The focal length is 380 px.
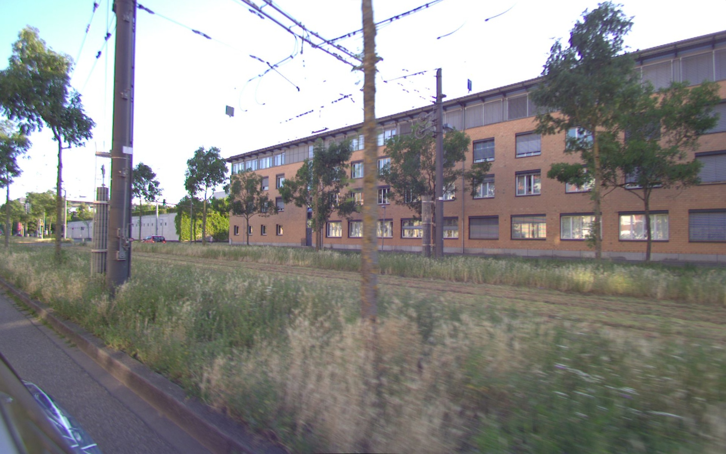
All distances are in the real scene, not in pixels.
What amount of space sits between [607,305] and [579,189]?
1417 centimetres

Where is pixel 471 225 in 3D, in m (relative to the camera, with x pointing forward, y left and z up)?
(34.07, -10.29, 0.01)

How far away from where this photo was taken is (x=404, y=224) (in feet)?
128

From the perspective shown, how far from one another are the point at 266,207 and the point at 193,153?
18228 mm

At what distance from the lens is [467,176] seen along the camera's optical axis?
2921cm

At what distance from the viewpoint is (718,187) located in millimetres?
23272

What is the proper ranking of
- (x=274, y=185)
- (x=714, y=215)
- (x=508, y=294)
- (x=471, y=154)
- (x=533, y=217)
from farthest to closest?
(x=274, y=185), (x=471, y=154), (x=533, y=217), (x=714, y=215), (x=508, y=294)

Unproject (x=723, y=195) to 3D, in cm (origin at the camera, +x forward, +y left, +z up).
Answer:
(2310, -2239, 180)

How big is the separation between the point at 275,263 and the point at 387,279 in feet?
24.3

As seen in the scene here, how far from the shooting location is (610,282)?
9.45m

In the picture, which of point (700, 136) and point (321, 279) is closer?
point (321, 279)

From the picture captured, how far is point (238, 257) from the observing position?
20.8 meters

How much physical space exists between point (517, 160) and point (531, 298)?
25.3m

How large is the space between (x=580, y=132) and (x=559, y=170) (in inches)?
756

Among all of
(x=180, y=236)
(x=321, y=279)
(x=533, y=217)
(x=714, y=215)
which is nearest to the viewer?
(x=321, y=279)

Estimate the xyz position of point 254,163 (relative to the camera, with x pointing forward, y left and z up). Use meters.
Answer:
(57.78, 15.81, 9.32)

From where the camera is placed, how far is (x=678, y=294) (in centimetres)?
862

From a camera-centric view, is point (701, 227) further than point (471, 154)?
No

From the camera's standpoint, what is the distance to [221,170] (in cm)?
2834

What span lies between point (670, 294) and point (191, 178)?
30026 millimetres

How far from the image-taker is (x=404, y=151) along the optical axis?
87.1ft

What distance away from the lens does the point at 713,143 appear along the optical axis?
2346cm

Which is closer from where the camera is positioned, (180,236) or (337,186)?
(337,186)
